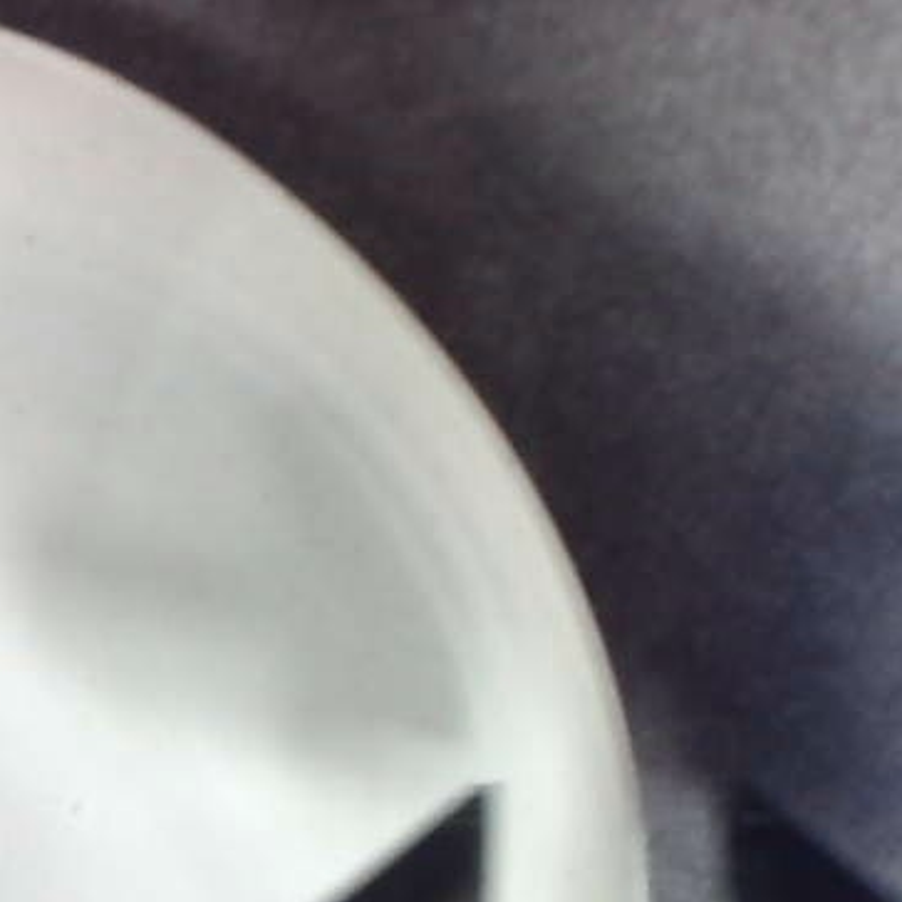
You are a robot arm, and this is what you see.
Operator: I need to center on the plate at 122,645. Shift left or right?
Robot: Left.
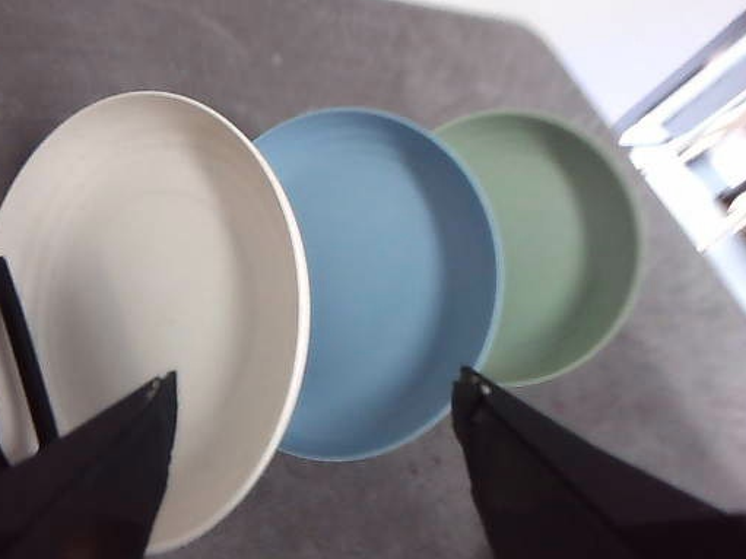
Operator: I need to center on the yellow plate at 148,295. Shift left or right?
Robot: Left.
